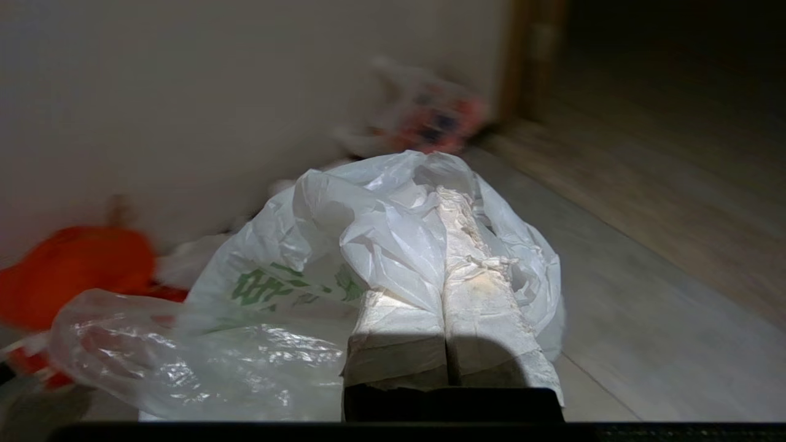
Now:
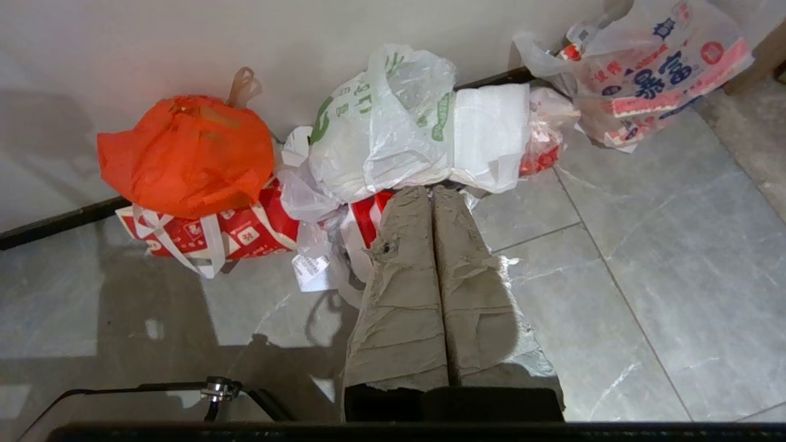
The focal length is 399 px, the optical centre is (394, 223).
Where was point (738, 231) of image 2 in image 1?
[718, 327]
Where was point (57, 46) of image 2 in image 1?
[130, 157]
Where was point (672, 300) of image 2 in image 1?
[663, 395]
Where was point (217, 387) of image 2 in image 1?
out of view
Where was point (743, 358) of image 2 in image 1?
out of view
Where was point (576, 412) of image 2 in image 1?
out of view
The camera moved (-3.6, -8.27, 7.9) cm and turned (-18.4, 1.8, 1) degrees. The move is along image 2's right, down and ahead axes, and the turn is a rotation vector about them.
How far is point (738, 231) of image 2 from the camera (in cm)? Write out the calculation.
In image 1: (718, 327)
Lens distortion: small
Without the rotation = (718, 327) rotated by (18.4, -1.8, -1) degrees = (690, 190)
Parallax in x = 690 - 738 = -48 px
Pixels from centre = 690 - 394 = 296 px
Depth = (focal length * move right - pixels from centre * move ahead) / parallax = (399 * (-3.6) - 296 * 7.9) / (-48) = (-1436.4 - 2338.4) / (-48) = -3774.8 / (-48) = 78.6 cm
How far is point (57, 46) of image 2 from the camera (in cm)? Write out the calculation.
In image 1: (130, 157)
Lens distortion: small
Without the rotation = (130, 157) rotated by (18.4, -1.8, -1) degrees = (77, 15)
Parallax in y = 15 - 46 = -31 px
Pixels from centre = 15 - 223 = -208 px
Depth = (focal length * move down - pixels from centre * move ahead) / parallax = (399 * (-8.27) - (-208) * 7.9) / (-31) = (-3299.73 - (-1643.2)) / (-31) = -1656.53 / (-31) = 53.4 cm
